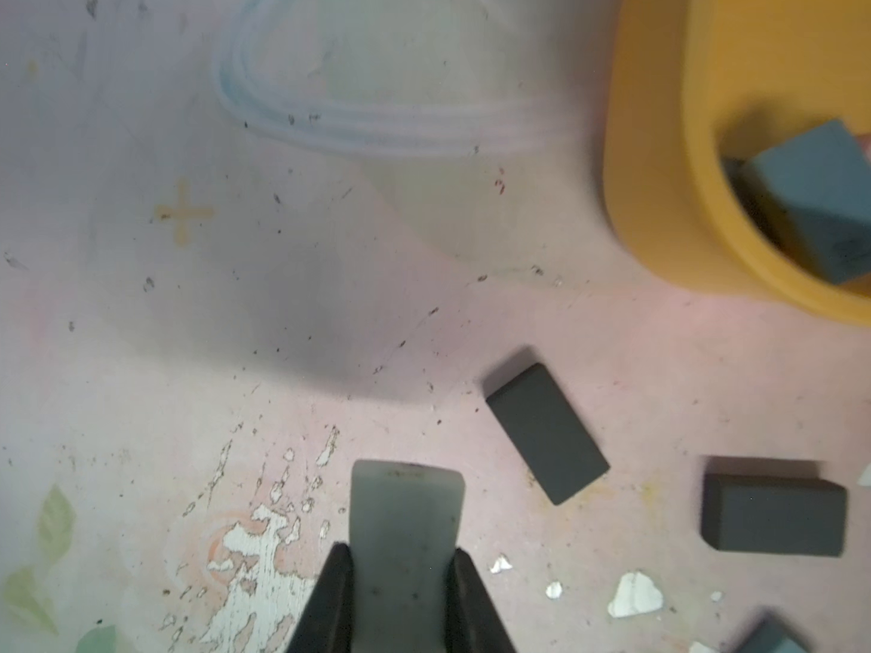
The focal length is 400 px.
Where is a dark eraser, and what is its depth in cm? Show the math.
Location: (536, 415)
Edge pixels: (512, 379), (582, 487)
Span in pixels = √((582 − 512)² + (487 − 379)²) = 129 px
Physical span ≈ 4.5 cm
Depth = focal length × physical span ÷ span in pixels = 400 × 4.5 ÷ 129 = 14.0 cm
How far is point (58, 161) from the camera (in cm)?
16.3
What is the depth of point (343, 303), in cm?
15.9
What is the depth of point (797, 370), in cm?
15.2
